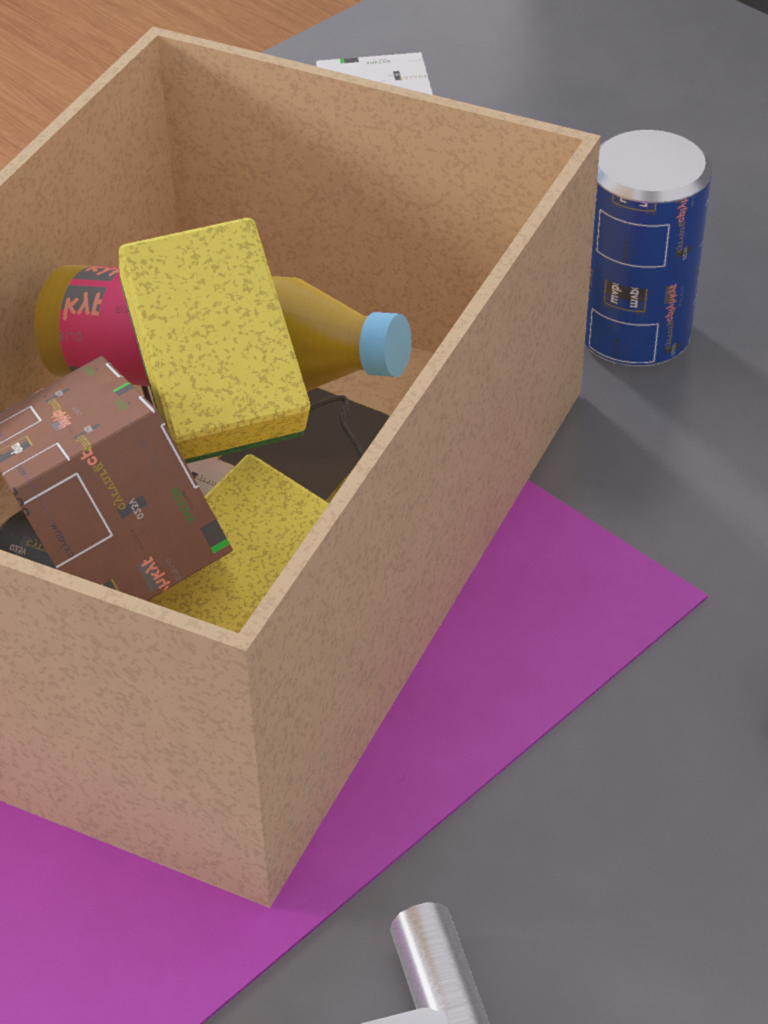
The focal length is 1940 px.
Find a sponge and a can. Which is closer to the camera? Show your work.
Sponge: at (214, 339), depth ≈ 87.0 cm
Can: at (646, 247), depth ≈ 105.1 cm
Comparison: 87.0 < 105.1
Closer: sponge
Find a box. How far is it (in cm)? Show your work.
Location: (107, 484)
Opposite edges: (33, 528), (177, 448)
Span in pixels = √((177 - 33)² + (528 - 448)²) = 165 px
True span ≈ 6.8 cm
Depth = focal length × true span / span in pixels = 1940 × 6.8 / 165 = 80.0 cm
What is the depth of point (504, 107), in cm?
131.0
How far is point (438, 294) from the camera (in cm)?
108.7
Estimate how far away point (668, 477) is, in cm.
104.9
